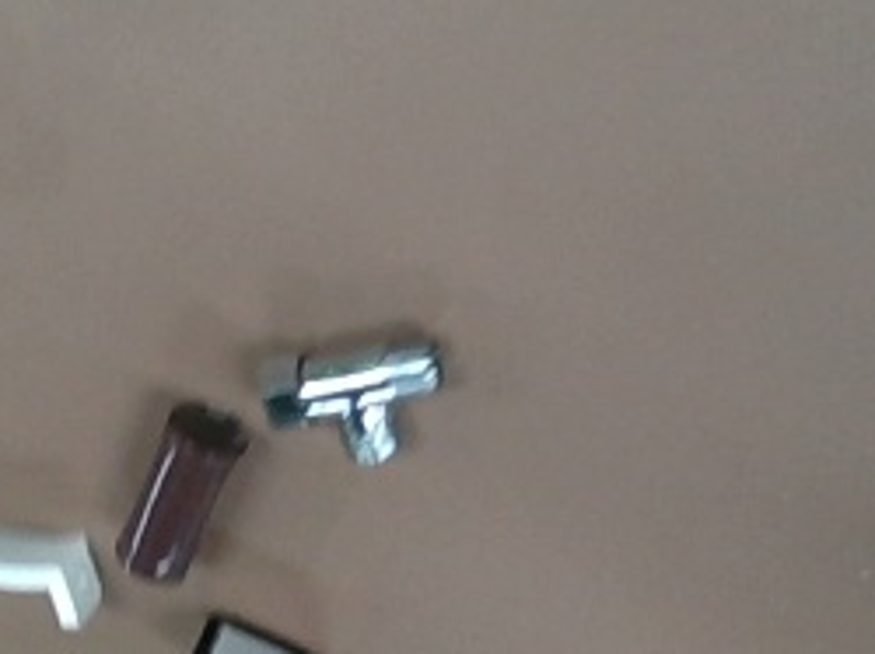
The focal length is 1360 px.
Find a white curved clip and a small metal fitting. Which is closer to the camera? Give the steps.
White curved clip: at (19, 561), depth ≈ 50.0 cm
Small metal fitting: at (351, 386), depth ≈ 44.1 cm
Depths: 44.1 < 50.0
Closer: small metal fitting
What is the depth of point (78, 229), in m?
0.449
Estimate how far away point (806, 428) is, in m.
0.445
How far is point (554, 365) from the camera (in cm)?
44.8
